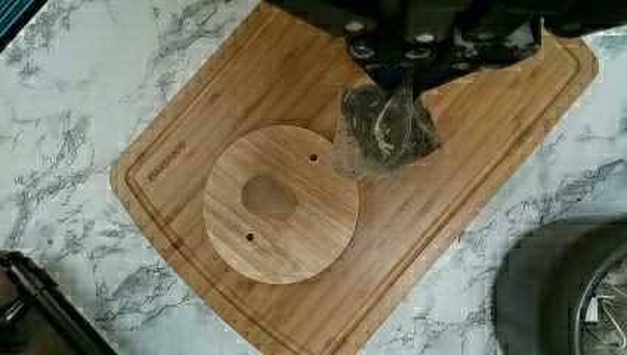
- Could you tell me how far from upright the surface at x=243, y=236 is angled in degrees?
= 90
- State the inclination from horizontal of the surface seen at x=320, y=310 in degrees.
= 3
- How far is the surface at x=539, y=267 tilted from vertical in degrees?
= 1
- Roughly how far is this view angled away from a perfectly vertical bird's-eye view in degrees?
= 12
